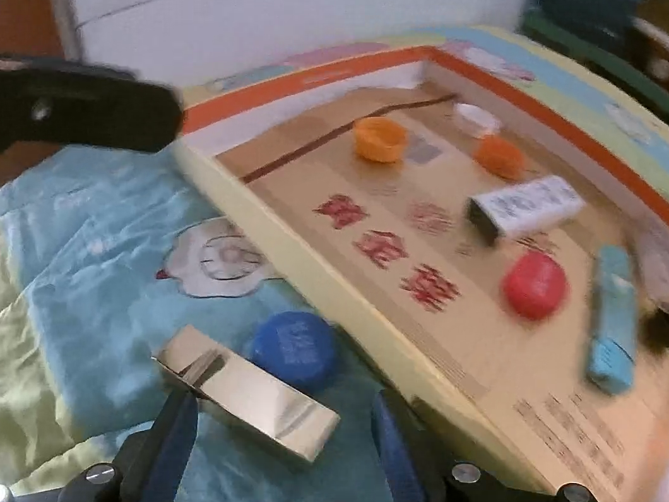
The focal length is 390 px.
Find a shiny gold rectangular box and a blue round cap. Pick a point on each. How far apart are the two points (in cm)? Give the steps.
Shiny gold rectangular box: at (244, 391), depth ≈ 11.6 cm
Blue round cap: at (294, 350), depth ≈ 12.8 cm
Offset in the image plane ≈ 1.9 cm
Depth offset = 12.8 − 11.6 = 1.2 cm
Distance = √(offset in the image plane² + depth offset²) = √(1.9² + 1.2²) = 2.2 cm
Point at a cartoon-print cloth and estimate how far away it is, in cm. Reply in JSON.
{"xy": [92, 268], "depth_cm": 16.4}
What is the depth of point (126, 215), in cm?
18.2
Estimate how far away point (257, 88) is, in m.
0.198
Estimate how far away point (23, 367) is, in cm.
13.4
